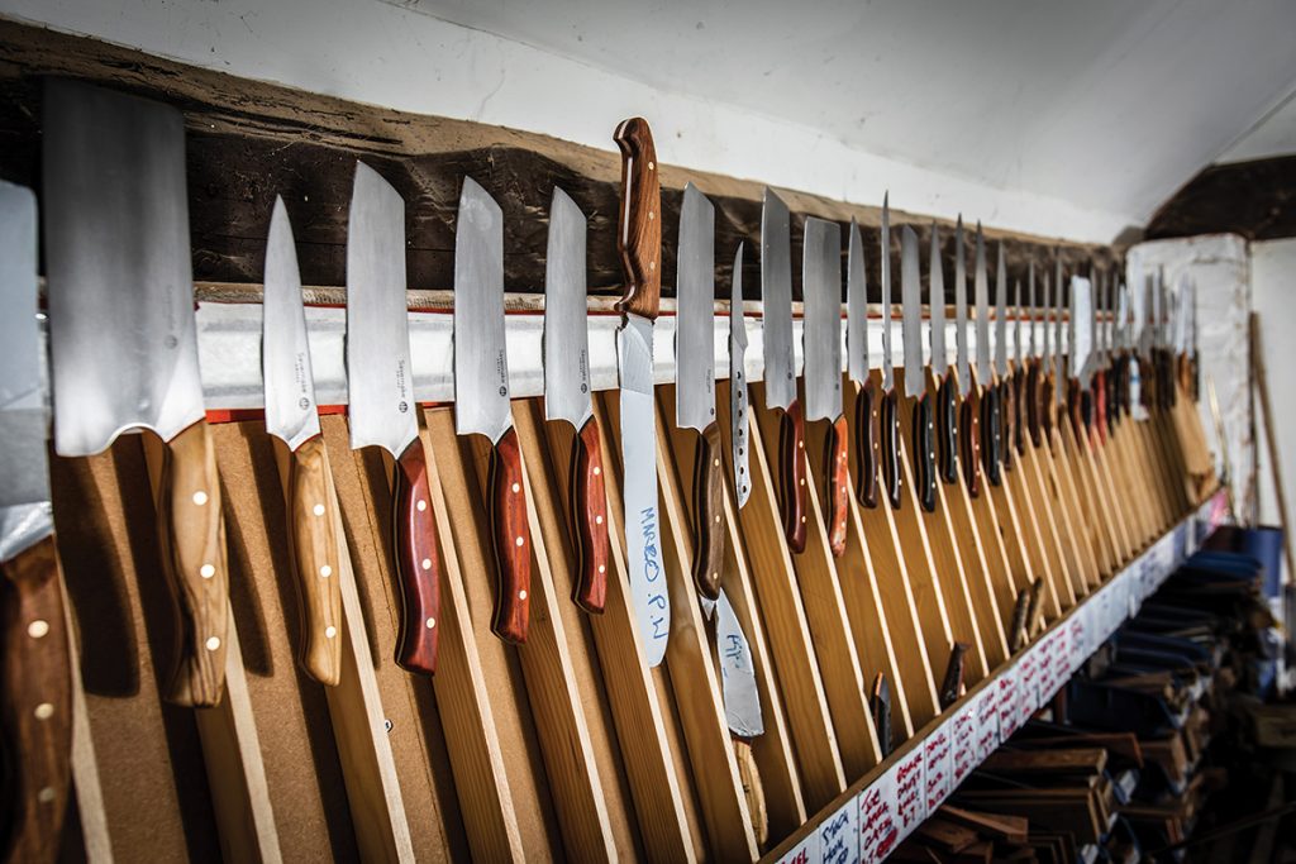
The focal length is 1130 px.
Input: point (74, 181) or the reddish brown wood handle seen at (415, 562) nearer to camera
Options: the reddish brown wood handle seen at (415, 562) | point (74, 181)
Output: point (74, 181)
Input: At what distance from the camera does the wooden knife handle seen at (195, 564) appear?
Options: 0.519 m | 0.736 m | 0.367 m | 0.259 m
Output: 0.519 m
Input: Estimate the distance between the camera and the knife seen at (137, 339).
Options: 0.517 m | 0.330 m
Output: 0.517 m
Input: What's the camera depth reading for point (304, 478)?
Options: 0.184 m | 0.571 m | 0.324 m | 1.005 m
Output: 0.571 m
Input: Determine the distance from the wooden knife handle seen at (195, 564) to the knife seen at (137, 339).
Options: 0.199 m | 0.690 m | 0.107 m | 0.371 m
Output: 0.107 m
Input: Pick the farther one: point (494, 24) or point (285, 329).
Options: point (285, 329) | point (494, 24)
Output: point (494, 24)
